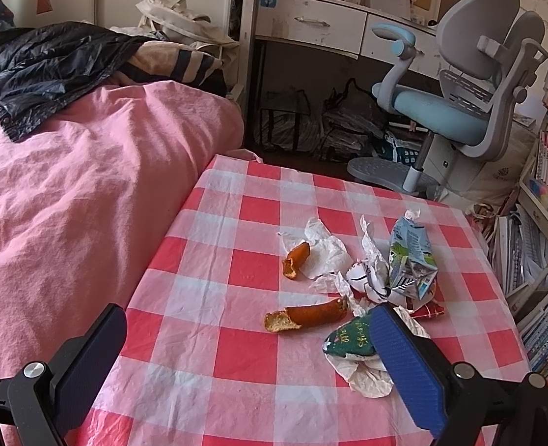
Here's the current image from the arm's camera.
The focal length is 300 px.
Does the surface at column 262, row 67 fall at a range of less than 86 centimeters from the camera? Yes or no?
No.
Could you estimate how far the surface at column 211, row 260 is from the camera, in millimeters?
I'd estimate 338 millimeters.
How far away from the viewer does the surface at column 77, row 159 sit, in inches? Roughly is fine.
I'd estimate 14 inches.
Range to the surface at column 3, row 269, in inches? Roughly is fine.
That's 8 inches.
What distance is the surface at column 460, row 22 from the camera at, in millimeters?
That's 517 millimeters.
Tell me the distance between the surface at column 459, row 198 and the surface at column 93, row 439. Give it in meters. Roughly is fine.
My estimate is 1.16 meters.
